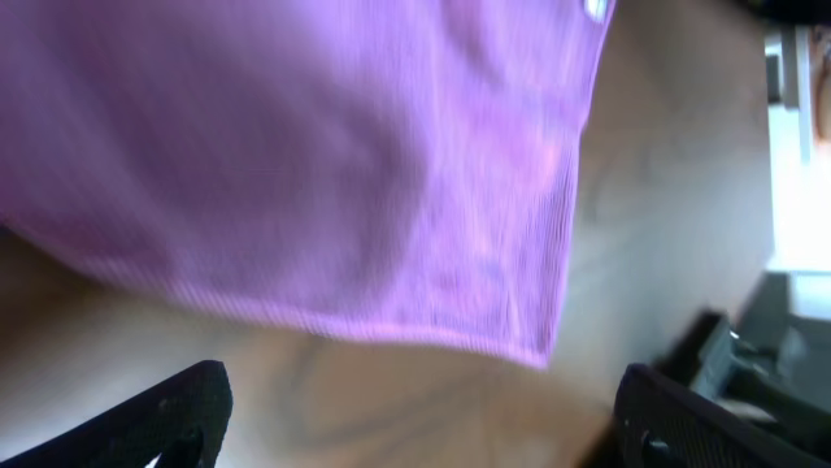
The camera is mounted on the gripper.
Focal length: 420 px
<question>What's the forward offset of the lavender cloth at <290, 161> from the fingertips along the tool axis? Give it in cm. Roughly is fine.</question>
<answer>8</answer>
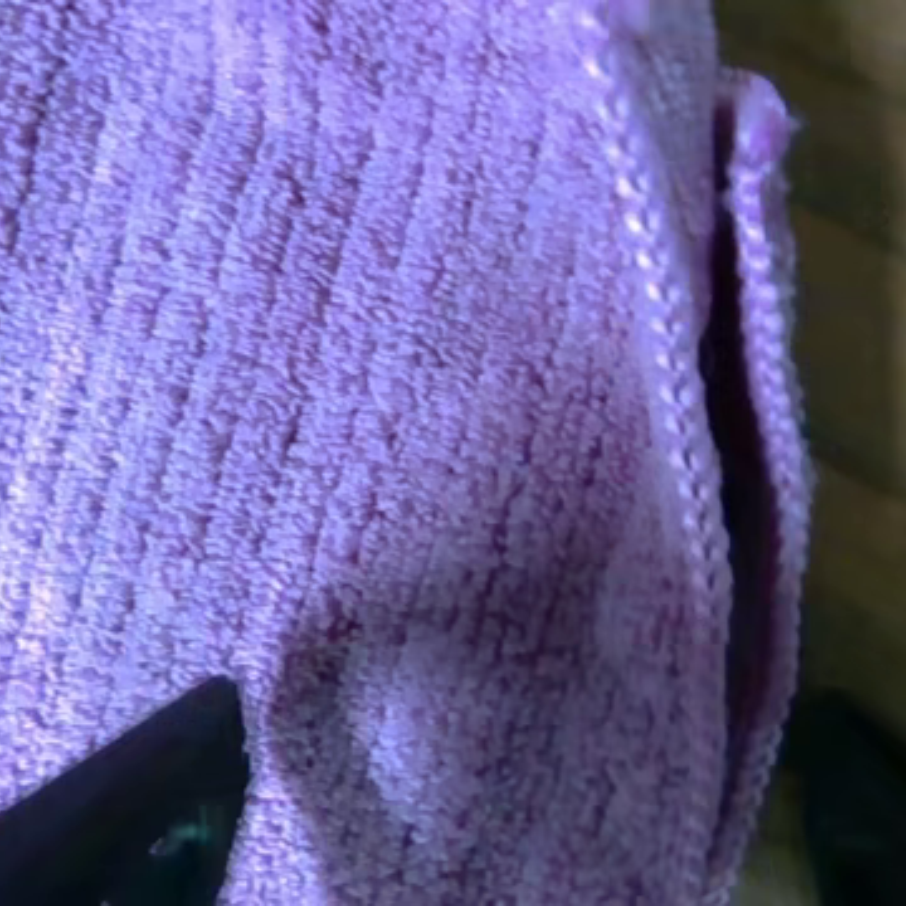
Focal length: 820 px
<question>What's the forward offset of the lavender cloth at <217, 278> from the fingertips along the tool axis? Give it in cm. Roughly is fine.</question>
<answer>3</answer>
